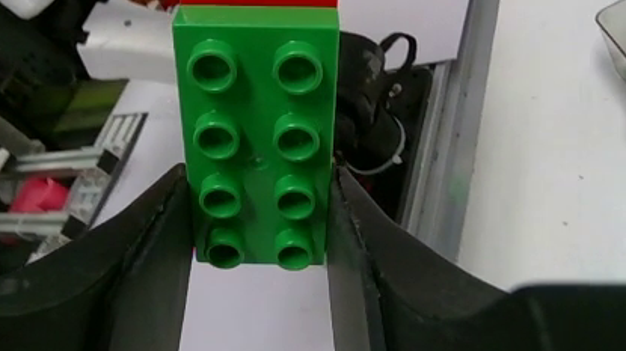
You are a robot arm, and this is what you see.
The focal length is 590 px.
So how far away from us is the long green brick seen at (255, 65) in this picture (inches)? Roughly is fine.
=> Roughly 5 inches.
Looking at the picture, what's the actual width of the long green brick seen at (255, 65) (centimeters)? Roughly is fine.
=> Roughly 3 centimeters.
